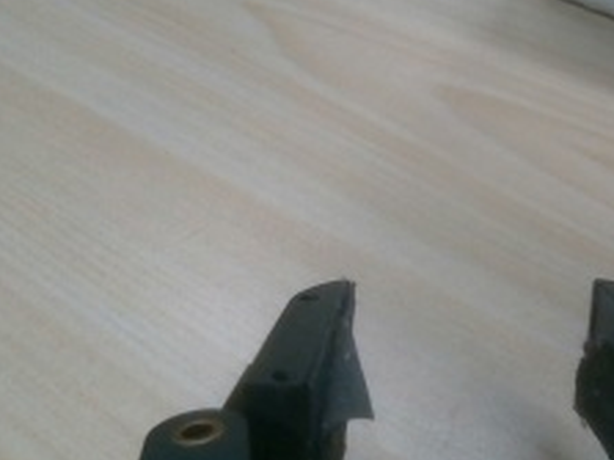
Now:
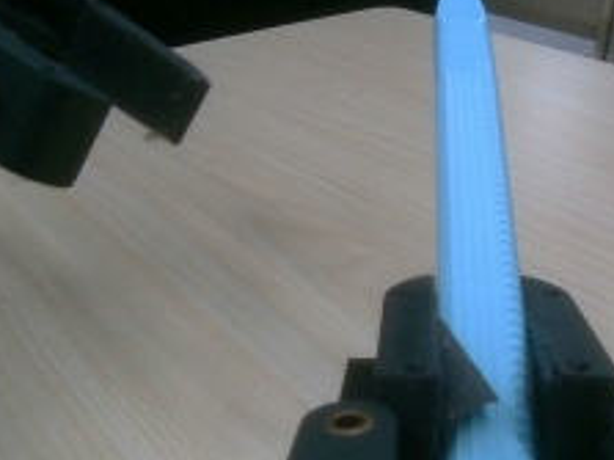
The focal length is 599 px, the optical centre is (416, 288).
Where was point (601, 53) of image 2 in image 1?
out of view
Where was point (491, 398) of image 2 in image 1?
moved
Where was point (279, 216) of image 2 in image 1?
out of view
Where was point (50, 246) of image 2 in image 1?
out of view
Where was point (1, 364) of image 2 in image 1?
out of view
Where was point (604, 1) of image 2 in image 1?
out of view
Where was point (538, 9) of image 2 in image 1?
out of view
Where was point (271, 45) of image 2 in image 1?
out of view
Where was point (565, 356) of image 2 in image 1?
on the gripper
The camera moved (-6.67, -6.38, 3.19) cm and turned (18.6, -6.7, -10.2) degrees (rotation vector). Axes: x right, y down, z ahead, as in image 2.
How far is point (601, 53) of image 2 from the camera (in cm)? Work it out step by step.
In image 1: out of view, so can't triangulate
Estimated depth ≈ 163.0 cm
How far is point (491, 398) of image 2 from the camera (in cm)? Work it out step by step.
In image 1: it moved, so can't triangulate
Estimated depth ≈ 8.0 cm
